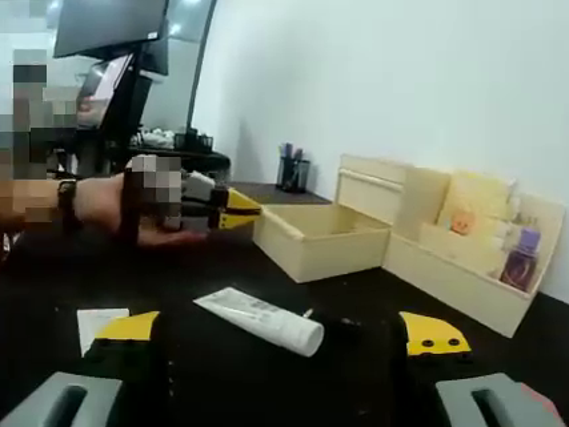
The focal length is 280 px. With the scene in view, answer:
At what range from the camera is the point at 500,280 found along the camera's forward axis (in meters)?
0.26

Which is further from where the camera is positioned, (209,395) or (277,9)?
(277,9)

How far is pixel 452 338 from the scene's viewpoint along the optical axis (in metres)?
0.08

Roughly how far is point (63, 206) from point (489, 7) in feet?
2.50

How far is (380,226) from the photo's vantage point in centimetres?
38.6

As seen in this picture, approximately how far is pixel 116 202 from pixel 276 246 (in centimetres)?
19.4

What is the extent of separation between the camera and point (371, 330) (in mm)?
236

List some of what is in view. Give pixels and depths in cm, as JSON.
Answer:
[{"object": "purple bottle", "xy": [521, 258], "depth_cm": 23.2}]

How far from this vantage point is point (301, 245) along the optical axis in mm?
293

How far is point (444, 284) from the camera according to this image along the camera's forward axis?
0.958 ft

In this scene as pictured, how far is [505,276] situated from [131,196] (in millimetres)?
433

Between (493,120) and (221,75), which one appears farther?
(221,75)

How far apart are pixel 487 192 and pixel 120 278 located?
0.48 metres

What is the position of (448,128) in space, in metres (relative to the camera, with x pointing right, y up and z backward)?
(0.326, 0.162, -0.472)

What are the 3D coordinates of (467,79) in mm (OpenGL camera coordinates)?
(357, 252, -417)

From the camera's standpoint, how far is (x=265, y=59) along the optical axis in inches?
45.53

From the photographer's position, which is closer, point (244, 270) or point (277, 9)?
point (244, 270)

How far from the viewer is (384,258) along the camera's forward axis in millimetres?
379
